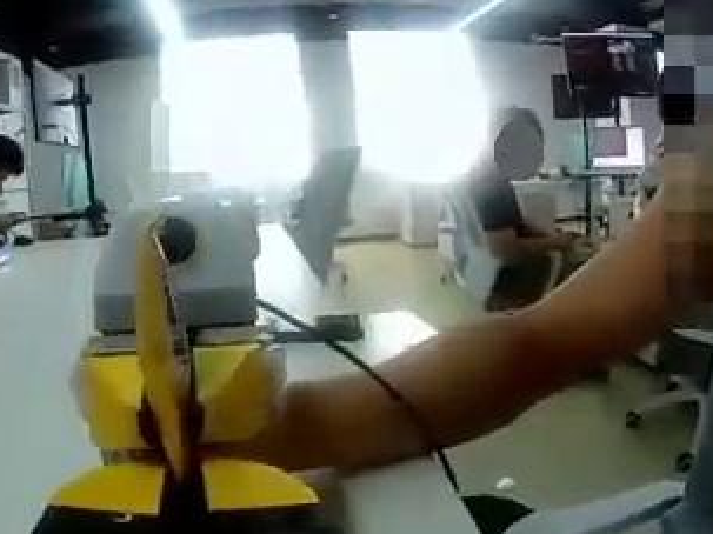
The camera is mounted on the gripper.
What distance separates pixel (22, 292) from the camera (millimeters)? 857 millimeters
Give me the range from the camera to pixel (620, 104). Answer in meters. 2.651 meters
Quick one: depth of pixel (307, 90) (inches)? 188.0 inches
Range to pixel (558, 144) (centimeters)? 532.5 centimeters
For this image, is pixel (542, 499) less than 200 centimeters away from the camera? yes
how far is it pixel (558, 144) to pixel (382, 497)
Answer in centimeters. 575.2 centimeters
